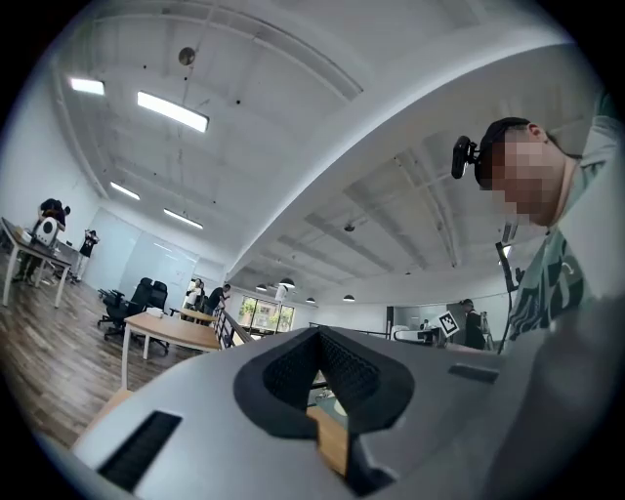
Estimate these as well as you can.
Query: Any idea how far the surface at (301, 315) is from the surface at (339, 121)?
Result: 8.23 meters
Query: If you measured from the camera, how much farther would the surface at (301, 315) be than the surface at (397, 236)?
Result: 4.11 meters
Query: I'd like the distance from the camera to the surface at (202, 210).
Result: 3.99 meters
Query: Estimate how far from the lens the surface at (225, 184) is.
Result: 3.07 meters
